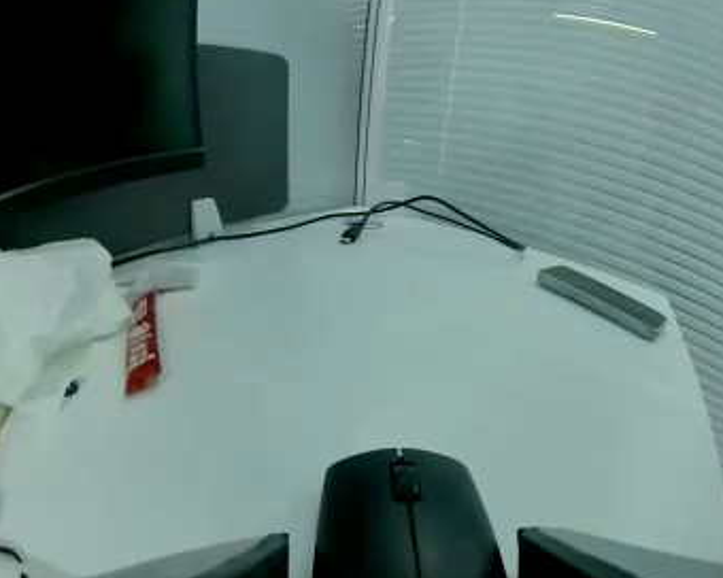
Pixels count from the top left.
How far is point (651, 411) from where the picture was taken? Tell me briefly.
The distance from the camera to point (651, 411) is 15.6 cm.

How far is point (519, 194) from where the picture was taken? Tell me briefly.
The distance from the camera to point (519, 194) is 55.4 cm.

How far is point (200, 525) from where the picture was taken? Tell me briefly.
The distance from the camera to point (200, 525) is 9.9 cm.

How far is point (594, 111) from where the picture was taken? Tell me briefly.
The distance from the camera to point (594, 111) is 44.2 cm.

How far is point (583, 338) from where the picture was taken? Tell me briefly.
The distance from the camera to point (583, 338) is 24.3 cm.

How far is point (122, 362) from where the picture was taken? Tell me briefly.
The distance from the camera to point (122, 362) is 19.7 cm.

Estimate the camera's range to point (254, 307). Tell me briefly.
In camera coordinates, point (254, 307) has a depth of 26.9 cm.

Length of the straight line joining point (122, 362) and point (583, 338)? Tell me briefly.
The actual distance between point (122, 362) and point (583, 338) is close to 36.5 cm.

